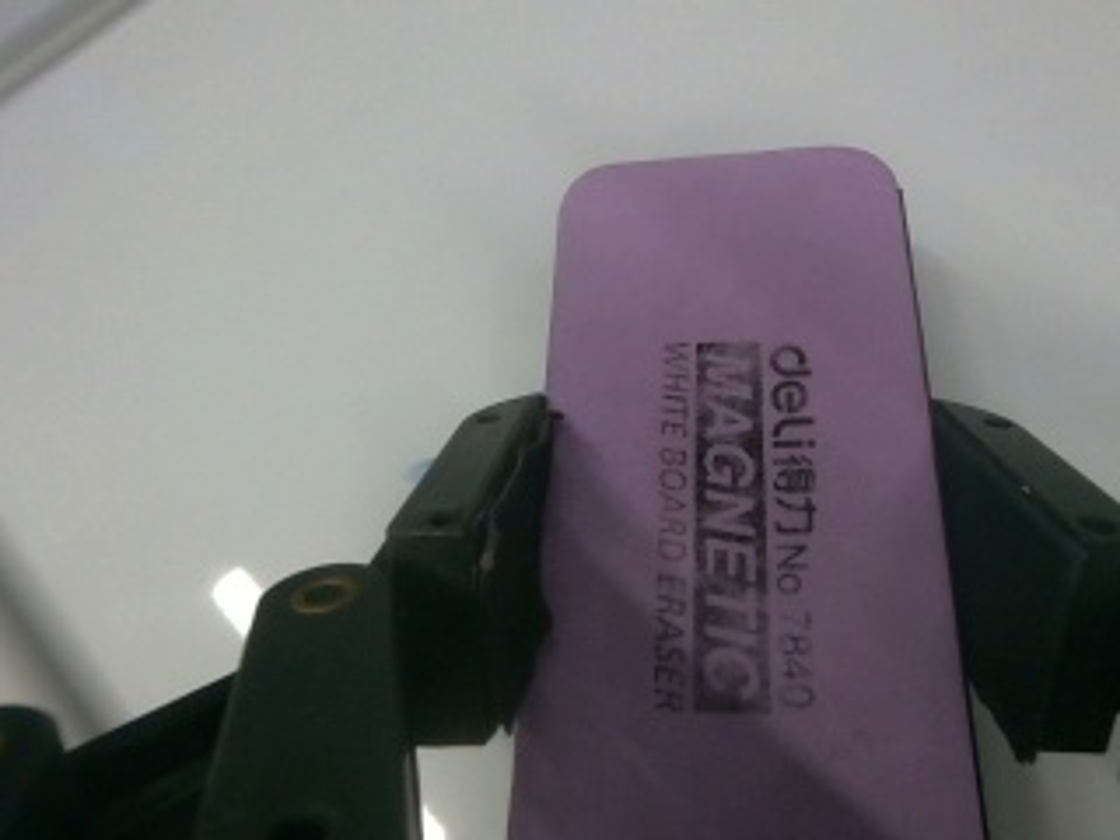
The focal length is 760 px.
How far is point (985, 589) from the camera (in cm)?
7.6
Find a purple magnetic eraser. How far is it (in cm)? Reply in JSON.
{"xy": [743, 712], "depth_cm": 7.5}
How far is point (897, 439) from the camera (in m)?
0.083
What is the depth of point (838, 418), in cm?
8.4
